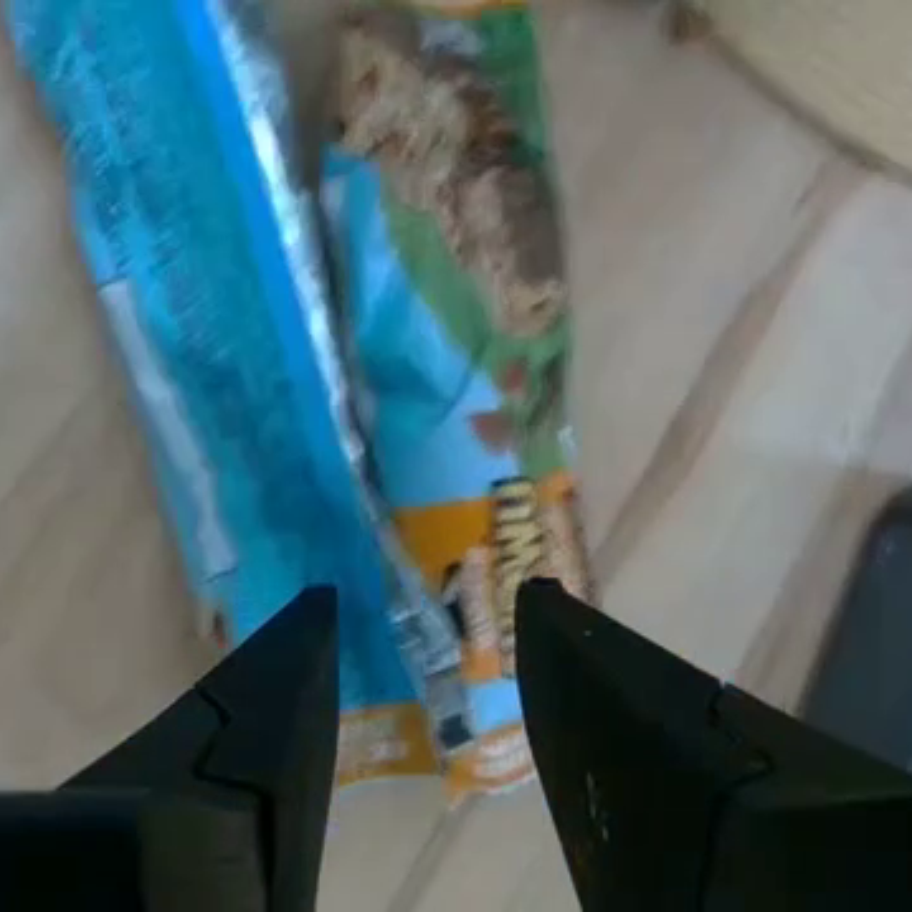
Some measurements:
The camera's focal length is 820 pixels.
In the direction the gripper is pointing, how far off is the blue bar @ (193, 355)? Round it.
approx. 2 centimeters

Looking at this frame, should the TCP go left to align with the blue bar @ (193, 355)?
yes

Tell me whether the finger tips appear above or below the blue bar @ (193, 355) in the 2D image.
below

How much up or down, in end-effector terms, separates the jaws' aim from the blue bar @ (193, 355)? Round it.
up: 3 centimeters

